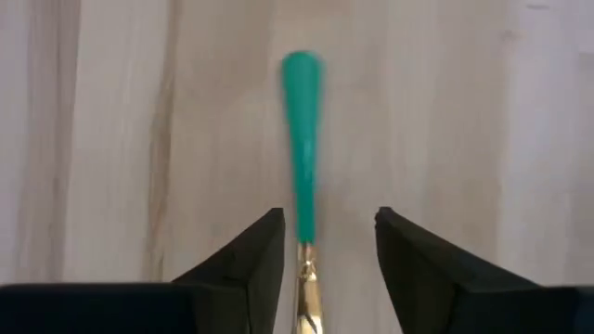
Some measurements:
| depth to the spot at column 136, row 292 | 0.034 meters |
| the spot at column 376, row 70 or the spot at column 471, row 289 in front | the spot at column 471, row 289 |
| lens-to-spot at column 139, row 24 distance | 0.157 meters |
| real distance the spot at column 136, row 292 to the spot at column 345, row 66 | 0.157 meters |
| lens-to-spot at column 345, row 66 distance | 0.167 meters |
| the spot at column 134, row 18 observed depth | 0.157 meters |
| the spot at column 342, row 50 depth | 0.167 meters |
